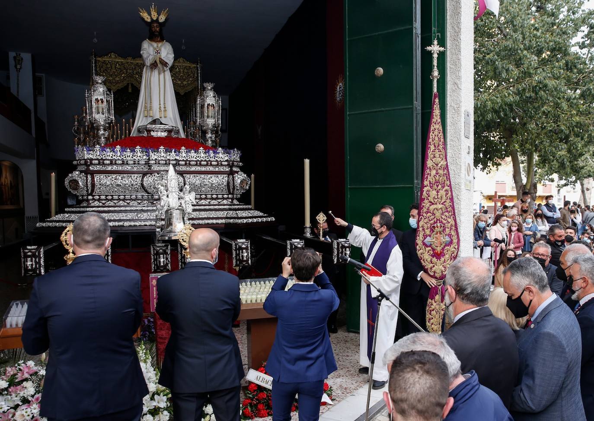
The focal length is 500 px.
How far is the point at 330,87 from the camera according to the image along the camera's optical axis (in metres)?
7.58

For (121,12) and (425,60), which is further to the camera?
(121,12)

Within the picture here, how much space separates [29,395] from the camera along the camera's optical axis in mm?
3227

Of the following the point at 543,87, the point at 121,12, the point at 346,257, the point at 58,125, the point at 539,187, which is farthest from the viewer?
the point at 539,187

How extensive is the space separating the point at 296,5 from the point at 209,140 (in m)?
3.15

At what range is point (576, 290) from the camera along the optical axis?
2.95 m

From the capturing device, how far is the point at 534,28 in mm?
13047

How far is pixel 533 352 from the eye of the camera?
2.21m

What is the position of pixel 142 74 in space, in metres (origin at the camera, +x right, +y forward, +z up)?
(-2.39, 7.75, 2.12)

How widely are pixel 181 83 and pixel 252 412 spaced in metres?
7.03

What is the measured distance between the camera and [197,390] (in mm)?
2592

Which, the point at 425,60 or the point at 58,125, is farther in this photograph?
the point at 58,125

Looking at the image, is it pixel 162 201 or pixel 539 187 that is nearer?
pixel 162 201

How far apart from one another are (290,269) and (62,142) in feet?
45.0

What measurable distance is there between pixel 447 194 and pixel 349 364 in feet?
6.46

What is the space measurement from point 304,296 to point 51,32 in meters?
10.0

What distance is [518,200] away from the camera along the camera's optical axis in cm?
1452

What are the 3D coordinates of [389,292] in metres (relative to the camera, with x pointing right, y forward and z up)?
(0.85, 4.56, -0.75)

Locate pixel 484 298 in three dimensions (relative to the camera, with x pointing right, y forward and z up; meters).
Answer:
(0.81, 2.15, -0.38)

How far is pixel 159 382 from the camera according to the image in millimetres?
2650

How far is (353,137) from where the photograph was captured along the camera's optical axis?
6.07 metres

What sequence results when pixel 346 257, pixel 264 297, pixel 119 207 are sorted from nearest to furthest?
pixel 346 257, pixel 264 297, pixel 119 207

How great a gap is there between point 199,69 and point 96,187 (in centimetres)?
396
